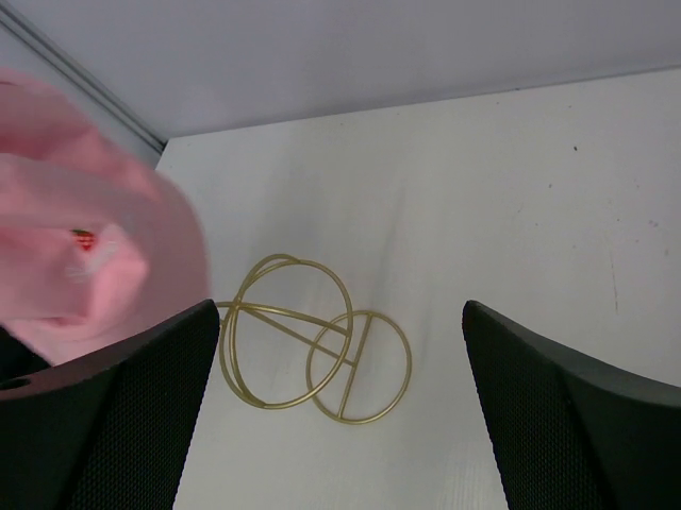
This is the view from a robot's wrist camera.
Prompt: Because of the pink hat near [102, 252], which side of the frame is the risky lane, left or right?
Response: left

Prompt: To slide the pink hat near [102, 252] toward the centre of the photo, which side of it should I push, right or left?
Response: left

